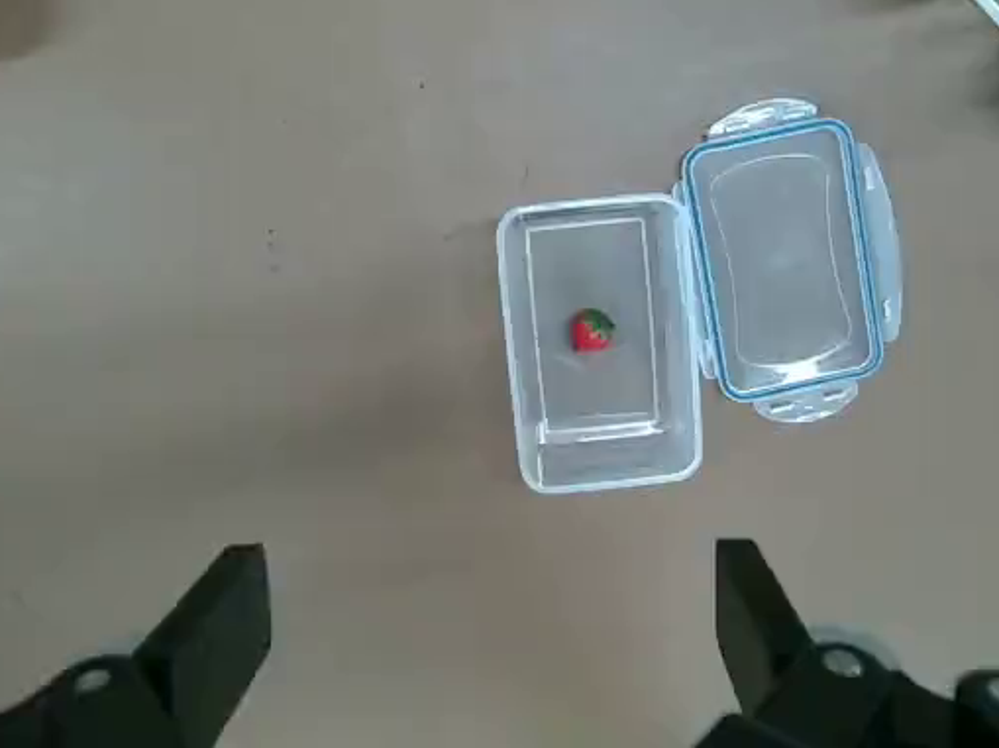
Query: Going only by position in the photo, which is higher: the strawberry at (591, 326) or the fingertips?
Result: In the photo, the strawberry at (591, 326) appears higher than the fingertips.
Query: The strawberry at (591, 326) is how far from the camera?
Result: The strawberry at (591, 326) sits about 55.6 centimeters away.
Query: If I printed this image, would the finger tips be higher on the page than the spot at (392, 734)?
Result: Yes.
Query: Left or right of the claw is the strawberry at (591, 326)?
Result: Right, no doubt.
